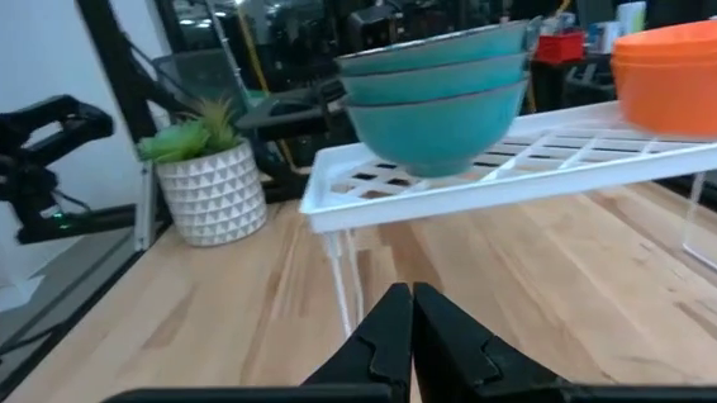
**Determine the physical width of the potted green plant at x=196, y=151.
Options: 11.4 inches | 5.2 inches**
5.2 inches

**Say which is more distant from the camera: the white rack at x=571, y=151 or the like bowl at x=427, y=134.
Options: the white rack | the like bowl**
the white rack

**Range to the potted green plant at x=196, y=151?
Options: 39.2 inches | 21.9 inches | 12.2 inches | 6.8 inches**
21.9 inches

